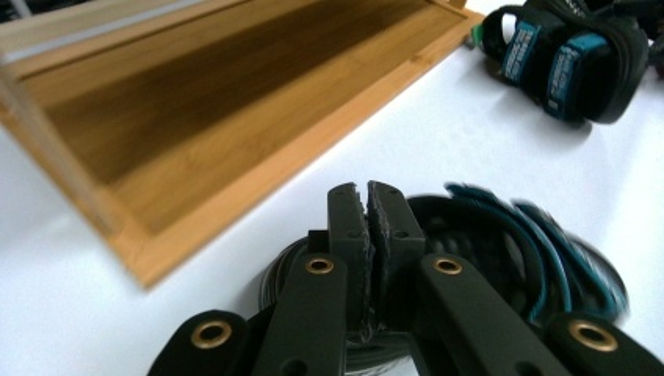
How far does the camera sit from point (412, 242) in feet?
0.255

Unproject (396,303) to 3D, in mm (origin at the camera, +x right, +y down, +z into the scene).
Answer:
(15, 27, 81)

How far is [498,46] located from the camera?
372mm

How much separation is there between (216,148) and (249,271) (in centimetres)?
9.6

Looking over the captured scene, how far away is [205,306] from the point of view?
0.601 feet

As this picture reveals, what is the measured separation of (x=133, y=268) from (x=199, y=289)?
0.036 m

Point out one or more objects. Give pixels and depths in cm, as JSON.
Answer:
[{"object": "blurred sandal", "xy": [541, 259], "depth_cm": 16.0}]

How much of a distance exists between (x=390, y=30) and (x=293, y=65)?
13.3 centimetres

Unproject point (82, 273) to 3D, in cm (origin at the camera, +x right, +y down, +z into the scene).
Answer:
(-13.7, 4.6, 18.4)

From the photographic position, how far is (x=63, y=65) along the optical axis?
27.5cm

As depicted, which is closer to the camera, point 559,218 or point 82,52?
point 559,218

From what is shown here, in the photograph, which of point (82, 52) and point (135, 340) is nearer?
point (135, 340)

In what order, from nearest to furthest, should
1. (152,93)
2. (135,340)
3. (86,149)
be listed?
(135,340) < (86,149) < (152,93)

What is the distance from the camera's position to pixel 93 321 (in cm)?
17.1

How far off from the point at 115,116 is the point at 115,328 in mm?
154

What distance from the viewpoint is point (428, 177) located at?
0.257 meters

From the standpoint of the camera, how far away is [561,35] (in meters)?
0.305

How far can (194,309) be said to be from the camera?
0.595 ft
